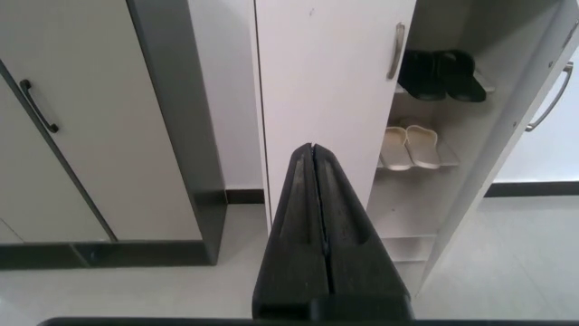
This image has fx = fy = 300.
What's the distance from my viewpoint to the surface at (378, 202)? The depth is 81cm.
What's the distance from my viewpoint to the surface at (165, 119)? The depth is 51cm.
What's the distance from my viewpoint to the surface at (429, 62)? The depth is 58cm.
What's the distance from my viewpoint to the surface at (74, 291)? The depth is 76cm.
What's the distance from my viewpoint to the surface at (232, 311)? The depth is 73cm.
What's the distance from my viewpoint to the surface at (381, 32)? The depth is 43cm.
